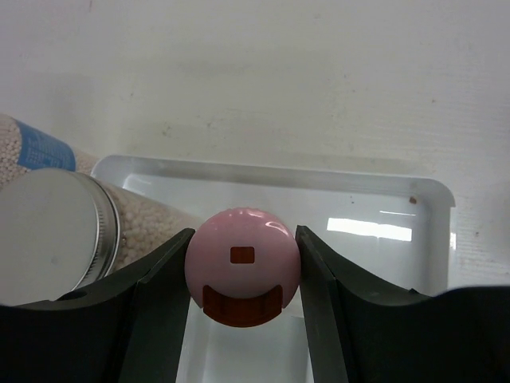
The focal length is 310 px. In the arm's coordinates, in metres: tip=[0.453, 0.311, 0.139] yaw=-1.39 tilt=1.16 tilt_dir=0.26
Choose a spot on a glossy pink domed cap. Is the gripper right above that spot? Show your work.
Glossy pink domed cap: pixel (243, 259)
Where the gripper would land: (245, 234)
Gap right in the image ≈ 0.004 m
Gap up in the image ≈ -0.013 m
Image right, in the arm's axes = (cos(yaw), sin(yaw)) = (cos(-1.39), sin(-1.39)) = (0.180, -0.984)
Image up, in the arm's axes = (-sin(yaw), cos(yaw)) = (0.984, 0.180)
Move = gap right · image right + gap up · image up = 0.004 · (0.180, -0.984) + (-0.013) · (0.984, 0.180) = (-0.012, -0.006) m
New position = tip + move = (0.453, 0.311) + (-0.012, -0.006) = (0.441, 0.305) m
Distance to move = √((-0.012)² + (-0.006)²) = 0.013 m
Lined up (within 0.02 m)? 0.013 < 0.02, so yes
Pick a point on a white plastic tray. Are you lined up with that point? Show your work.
White plastic tray: pixel (388, 223)
Where the gripper would land: (245, 234)
Gap right in the image ≈ 0.088 m
Gap up in the image ≈ 0.021 m
Image right, in the arm's axes = (cos(yaw), sin(yaw)) = (cos(-1.39), sin(-1.39)) = (0.180, -0.984)
Image up, in the arm's axes = (-sin(yaw), cos(yaw)) = (0.984, 0.180)
Move = gap right · image right + gap up · image up = 0.088 · (0.180, -0.984) + 0.021 · (0.984, 0.180) = (0.037, -0.083) m
New position = tip + move = (0.453, 0.311) + (0.037, -0.083) = (0.490, 0.228) m
Distance to move = √(0.037² + (-0.083)²) = 0.091 m
Lined up (within 0.02 m)? 0.091 ≥ 0.02, so no
